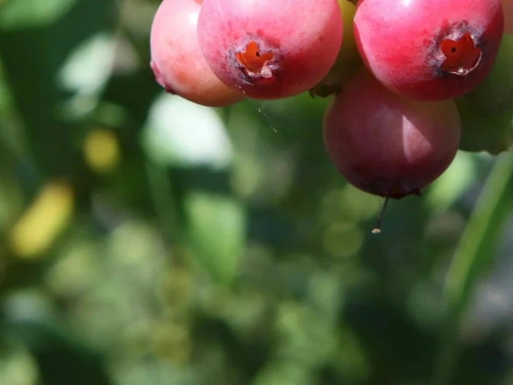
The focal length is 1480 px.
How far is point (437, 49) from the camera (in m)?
0.133
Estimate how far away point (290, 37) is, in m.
0.131
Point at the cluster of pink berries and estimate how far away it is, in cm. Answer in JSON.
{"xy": [359, 0], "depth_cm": 14.3}
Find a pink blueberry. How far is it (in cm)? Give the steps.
Pixel: (429, 27)
Edge pixels: (356, 12), (499, 41)
Size in pixels = √((499 - 356)² + (41 - 12)²) = 146 px
Real size ≈ 1.3 cm
Distance = focal length × real size / size in pixels = 1480 × 1.3 / 146 = 13.2 cm
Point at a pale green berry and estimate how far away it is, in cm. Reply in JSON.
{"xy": [344, 55], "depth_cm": 14.4}
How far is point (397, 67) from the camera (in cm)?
13.4
